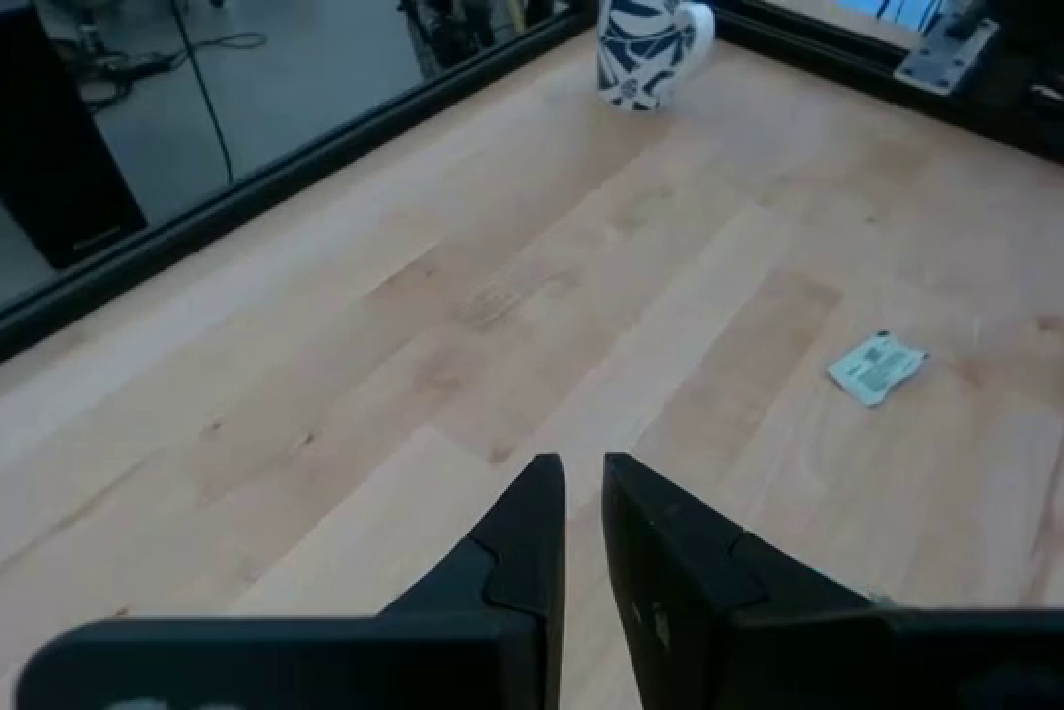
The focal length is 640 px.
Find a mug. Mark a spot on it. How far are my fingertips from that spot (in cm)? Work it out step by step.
Where the fingertips would meet: at (578, 473), depth ≈ 11.0 cm
Mug: at (657, 32), depth ≈ 49.7 cm
Forward = object depth - fingertip depth = 49.7 - 11.0 = 38.7 cm
Right of the fingertips ≈ 9.8 cm
Down from the fingertips ≈ -27.7 cm
Straight-line distance = sqrt(forward^2 + right^2 + down^2) = sqrt(38.7^2 + 9.8^2 + (-27.7)^2) = 48.6 cm
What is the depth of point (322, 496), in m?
0.310
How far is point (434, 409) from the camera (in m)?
0.347
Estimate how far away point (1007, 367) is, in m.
0.392
